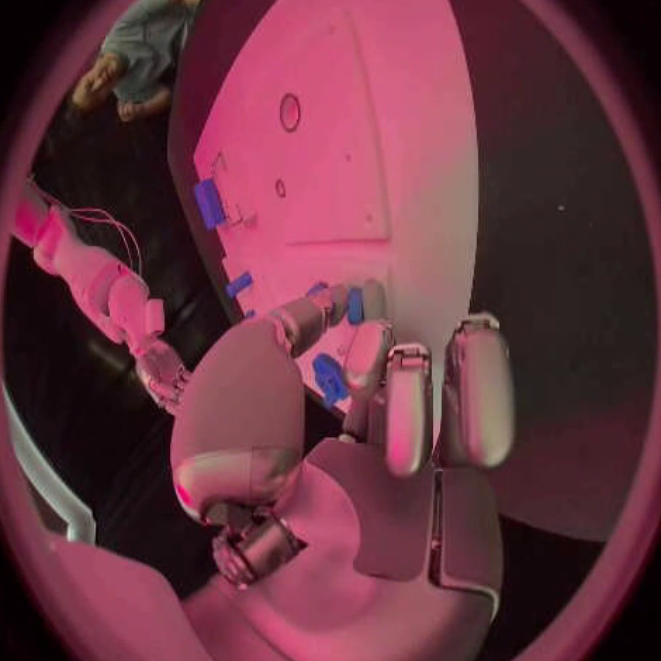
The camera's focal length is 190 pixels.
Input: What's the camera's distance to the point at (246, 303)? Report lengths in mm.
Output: It's roughly 329 mm from the lens.
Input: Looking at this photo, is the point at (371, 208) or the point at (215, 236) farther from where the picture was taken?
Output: The point at (215, 236), by depth.
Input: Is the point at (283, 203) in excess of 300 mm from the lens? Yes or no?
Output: no
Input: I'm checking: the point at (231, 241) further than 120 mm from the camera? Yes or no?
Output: yes
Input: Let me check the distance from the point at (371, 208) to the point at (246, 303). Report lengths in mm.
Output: ~288 mm
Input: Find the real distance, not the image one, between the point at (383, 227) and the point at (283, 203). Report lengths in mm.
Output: Straight line: 94 mm.
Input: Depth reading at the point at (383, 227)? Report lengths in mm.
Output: 104 mm or so.
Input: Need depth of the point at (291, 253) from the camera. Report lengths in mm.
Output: Maybe 183 mm.
